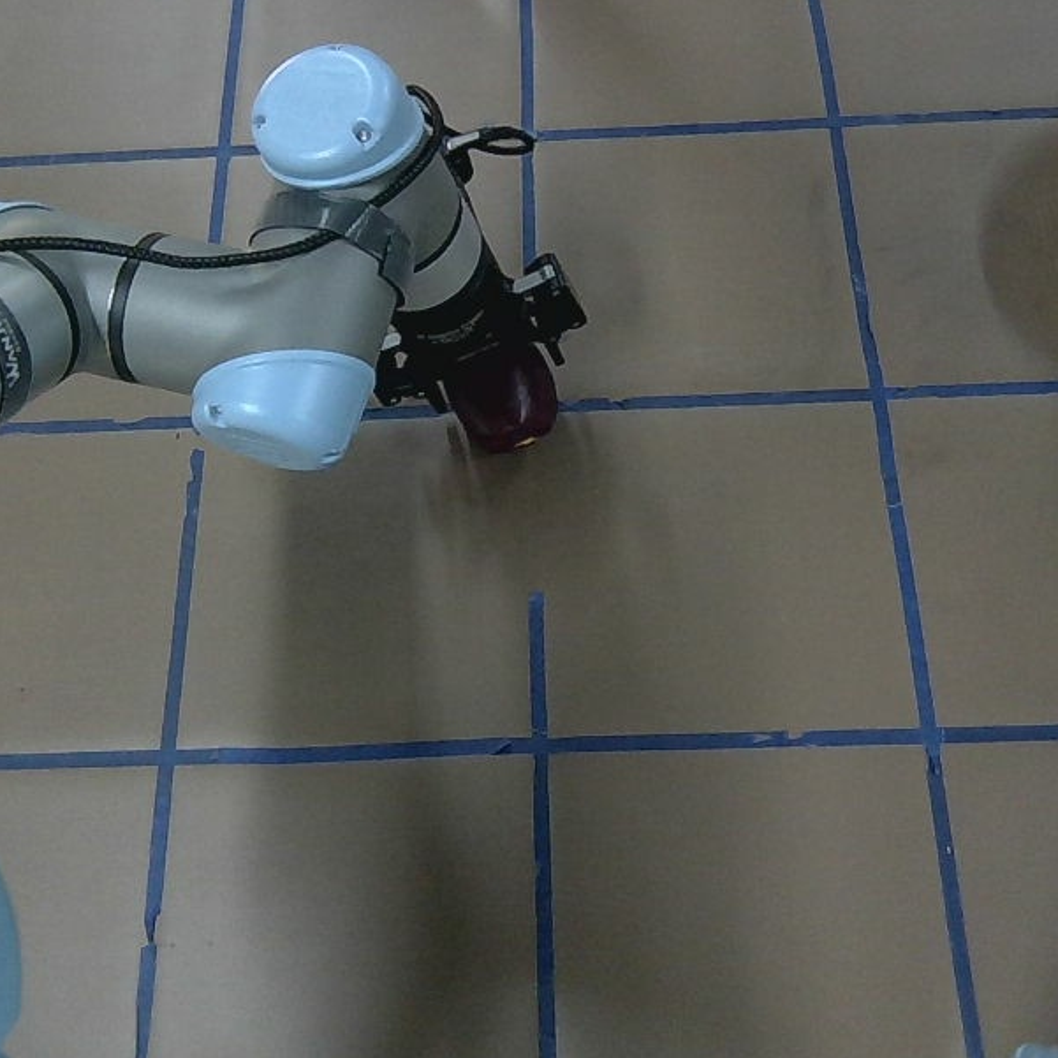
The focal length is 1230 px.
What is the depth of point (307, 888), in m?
0.758
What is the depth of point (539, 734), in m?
0.791
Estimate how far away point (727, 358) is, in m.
0.894
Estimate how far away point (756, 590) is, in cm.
82.3
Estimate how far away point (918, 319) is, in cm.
89.8
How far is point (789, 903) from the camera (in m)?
0.740
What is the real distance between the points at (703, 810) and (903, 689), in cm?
15.3
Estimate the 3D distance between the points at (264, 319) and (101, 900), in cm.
42.5
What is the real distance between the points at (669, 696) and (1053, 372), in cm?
36.2
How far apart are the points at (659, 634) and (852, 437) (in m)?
0.200
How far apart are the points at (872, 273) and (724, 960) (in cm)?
48.8
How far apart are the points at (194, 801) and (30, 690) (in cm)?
14.0
